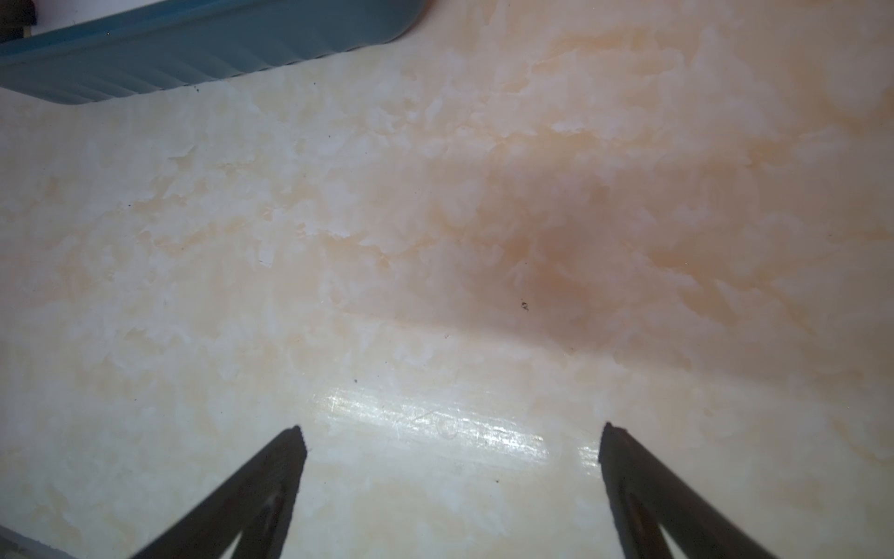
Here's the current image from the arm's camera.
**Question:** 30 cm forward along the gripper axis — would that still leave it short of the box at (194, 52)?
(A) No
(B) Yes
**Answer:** A

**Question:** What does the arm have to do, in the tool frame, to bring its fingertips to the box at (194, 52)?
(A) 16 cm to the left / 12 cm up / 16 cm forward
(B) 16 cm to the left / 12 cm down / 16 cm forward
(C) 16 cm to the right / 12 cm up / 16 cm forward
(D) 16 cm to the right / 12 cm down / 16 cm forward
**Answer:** A

